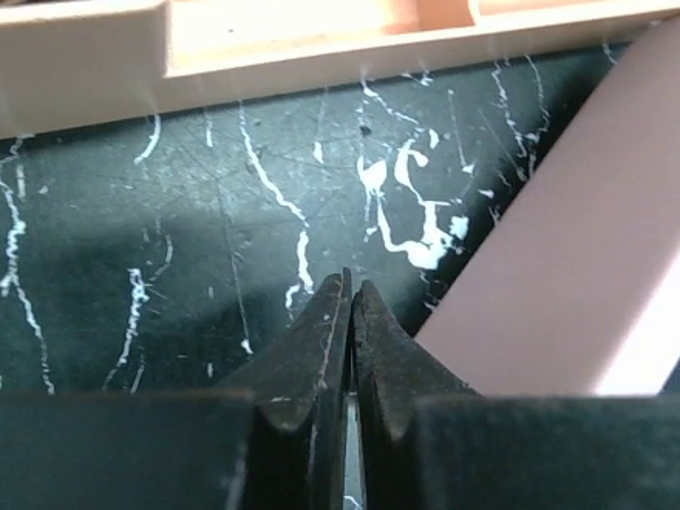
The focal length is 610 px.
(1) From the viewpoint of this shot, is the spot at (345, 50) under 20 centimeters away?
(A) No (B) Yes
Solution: (B)
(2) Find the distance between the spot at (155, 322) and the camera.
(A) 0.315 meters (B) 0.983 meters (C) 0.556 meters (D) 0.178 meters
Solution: (D)
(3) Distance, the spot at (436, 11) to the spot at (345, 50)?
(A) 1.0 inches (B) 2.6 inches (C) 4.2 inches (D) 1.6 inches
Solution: (D)
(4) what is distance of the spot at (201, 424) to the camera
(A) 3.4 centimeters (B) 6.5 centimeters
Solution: (A)
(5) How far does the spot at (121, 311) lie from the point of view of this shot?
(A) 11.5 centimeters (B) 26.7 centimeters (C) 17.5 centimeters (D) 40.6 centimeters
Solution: (C)
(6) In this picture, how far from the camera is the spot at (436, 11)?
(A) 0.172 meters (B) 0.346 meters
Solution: (A)
